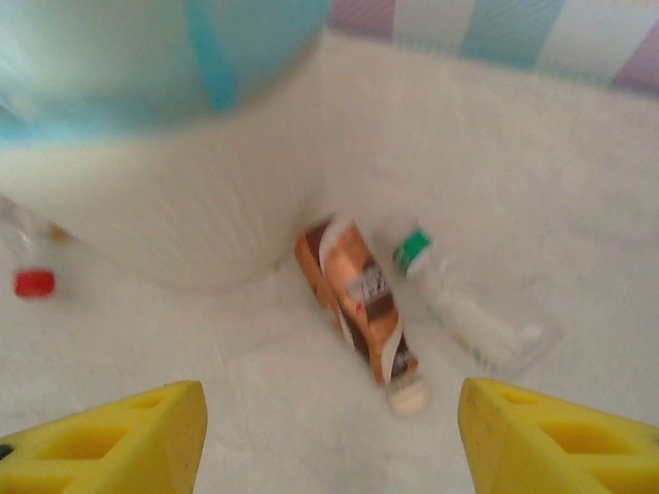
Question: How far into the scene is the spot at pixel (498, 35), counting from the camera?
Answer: Looks like 0.463 meters.

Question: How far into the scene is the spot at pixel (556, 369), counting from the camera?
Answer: Looks like 0.333 meters.

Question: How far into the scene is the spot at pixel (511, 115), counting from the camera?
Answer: Looks like 0.438 meters.

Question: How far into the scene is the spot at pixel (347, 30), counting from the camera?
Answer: Looks like 0.516 meters.

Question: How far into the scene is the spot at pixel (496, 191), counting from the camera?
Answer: Looks like 0.402 meters.

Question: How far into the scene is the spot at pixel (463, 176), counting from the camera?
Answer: Looks like 0.410 meters.

